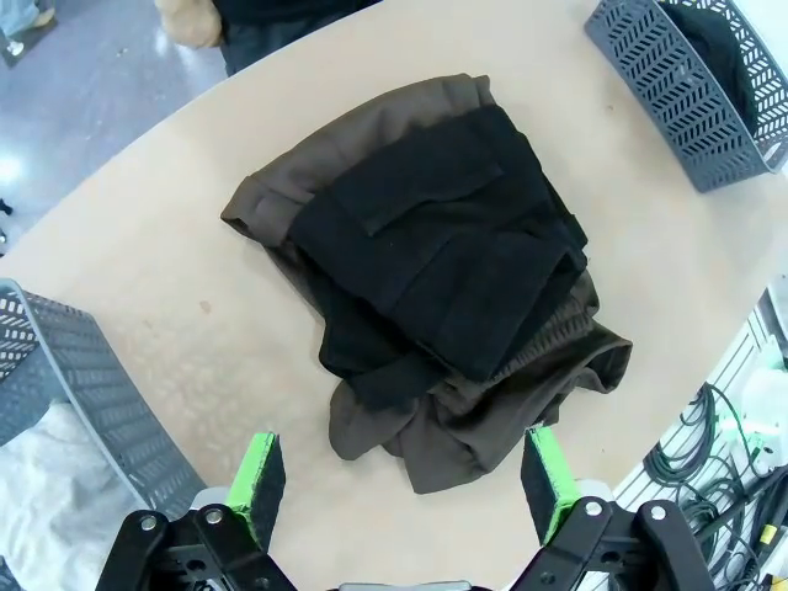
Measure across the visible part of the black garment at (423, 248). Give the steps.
Actual size: about 16.7 cm
Edge pixels: (368, 159), (497, 369)
Apparent size = sqrt((497 - 368)^2 + (369 - 159)^2) = 246 px
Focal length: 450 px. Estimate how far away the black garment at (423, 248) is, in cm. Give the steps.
Distance from the camera = focal length * actual size / apparent size = 450 * 16.7 / 246 = 30.5 cm
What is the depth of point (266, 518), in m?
0.114
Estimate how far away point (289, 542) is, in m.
0.364
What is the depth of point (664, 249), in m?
0.455
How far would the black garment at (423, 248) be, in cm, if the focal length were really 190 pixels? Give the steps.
Distance from the camera = focal length * actual size / apparent size = 190 * 16.7 / 246 = 12.9 cm
